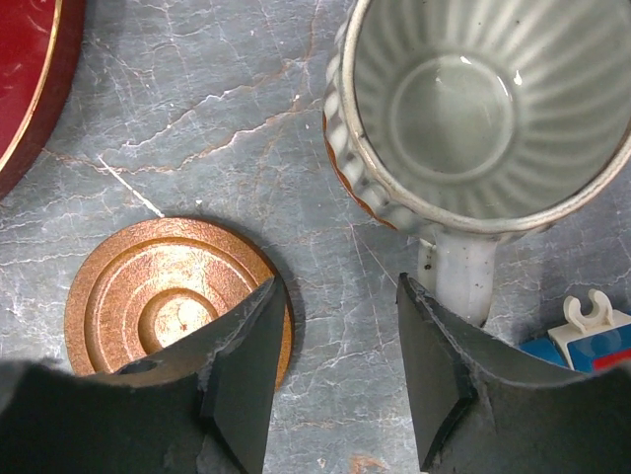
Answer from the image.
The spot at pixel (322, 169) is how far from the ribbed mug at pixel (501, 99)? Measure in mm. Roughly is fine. 85
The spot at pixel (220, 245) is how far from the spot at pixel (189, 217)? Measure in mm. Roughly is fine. 19
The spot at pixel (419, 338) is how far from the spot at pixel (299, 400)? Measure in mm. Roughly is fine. 127
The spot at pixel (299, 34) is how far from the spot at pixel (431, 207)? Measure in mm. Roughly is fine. 127
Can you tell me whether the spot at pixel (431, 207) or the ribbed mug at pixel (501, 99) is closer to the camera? spot at pixel (431, 207)
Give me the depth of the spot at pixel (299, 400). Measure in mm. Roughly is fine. 213
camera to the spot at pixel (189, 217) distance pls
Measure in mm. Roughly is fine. 202
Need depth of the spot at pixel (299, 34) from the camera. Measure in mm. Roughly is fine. 200
